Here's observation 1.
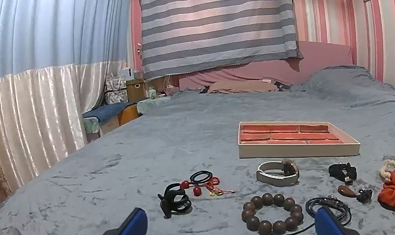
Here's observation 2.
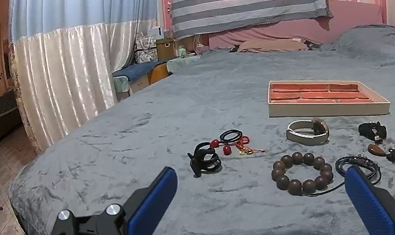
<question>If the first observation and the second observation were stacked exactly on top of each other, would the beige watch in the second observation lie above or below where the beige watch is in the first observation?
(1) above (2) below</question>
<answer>1</answer>
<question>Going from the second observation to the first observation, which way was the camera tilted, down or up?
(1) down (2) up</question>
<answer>2</answer>
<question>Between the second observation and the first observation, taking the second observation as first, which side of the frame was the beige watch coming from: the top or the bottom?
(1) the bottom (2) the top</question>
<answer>2</answer>
